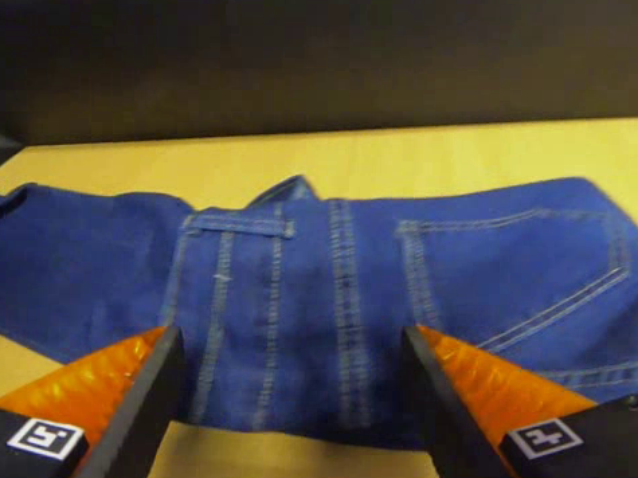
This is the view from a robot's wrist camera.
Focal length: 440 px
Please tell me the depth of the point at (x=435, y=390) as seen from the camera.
Estimated at 11.6 cm.

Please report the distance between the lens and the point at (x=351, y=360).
Maybe 21.3 cm.

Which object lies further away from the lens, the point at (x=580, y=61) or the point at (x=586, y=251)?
It's the point at (x=580, y=61).

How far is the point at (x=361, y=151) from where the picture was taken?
Around 42.4 cm.

